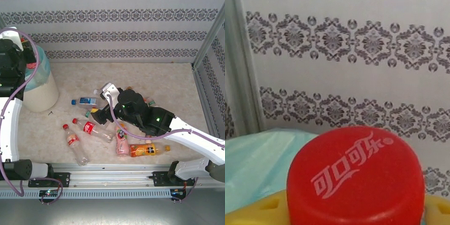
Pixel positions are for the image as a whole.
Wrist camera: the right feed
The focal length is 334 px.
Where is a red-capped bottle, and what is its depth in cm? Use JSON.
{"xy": [356, 198], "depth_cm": 6.5}
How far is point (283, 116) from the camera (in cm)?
59.7
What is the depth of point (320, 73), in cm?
53.0
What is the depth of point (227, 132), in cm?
55.7
